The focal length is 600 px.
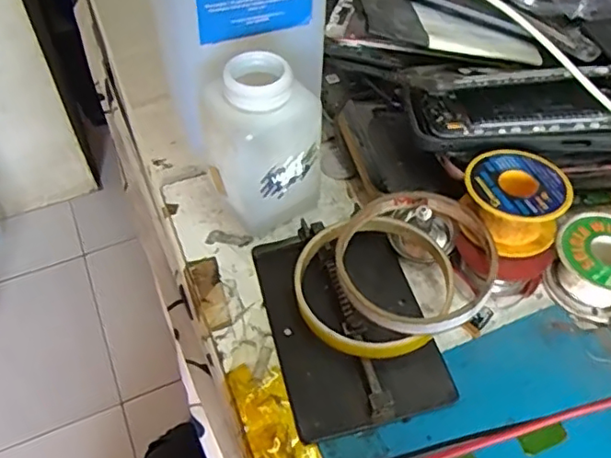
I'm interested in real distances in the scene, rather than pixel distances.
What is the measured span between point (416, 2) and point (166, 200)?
0.198m

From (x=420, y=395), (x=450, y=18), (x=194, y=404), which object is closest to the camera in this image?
(x=420, y=395)

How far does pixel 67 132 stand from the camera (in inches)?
60.41

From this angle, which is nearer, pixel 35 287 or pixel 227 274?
pixel 227 274

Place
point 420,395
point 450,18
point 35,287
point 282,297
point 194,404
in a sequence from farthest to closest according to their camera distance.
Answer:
point 35,287 > point 194,404 > point 450,18 > point 282,297 > point 420,395

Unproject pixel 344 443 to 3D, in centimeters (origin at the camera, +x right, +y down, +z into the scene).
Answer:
(1.8, 10.0, 27.7)

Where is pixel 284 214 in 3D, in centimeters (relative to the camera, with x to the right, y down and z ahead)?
(-1.2, -0.8, 35.1)

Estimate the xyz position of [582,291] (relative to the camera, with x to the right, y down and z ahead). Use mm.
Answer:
(150, 34, 320)

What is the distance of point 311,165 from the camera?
334mm

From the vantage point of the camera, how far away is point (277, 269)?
33.6 cm

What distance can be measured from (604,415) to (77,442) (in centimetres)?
116.9

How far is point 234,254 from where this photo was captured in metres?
0.347

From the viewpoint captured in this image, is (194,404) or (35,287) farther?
(35,287)

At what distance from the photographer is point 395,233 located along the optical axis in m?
0.342

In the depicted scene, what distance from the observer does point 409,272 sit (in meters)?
0.338

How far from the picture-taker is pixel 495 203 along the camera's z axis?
0.300 m

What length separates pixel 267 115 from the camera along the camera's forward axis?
298 millimetres

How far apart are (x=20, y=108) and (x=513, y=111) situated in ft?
4.310

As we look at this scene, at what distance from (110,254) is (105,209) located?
5.88 inches

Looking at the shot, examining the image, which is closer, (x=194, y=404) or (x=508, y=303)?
(x=508, y=303)

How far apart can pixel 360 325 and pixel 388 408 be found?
0.138 ft

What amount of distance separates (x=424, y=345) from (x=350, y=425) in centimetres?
5.4

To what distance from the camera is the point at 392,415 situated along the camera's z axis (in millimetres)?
283
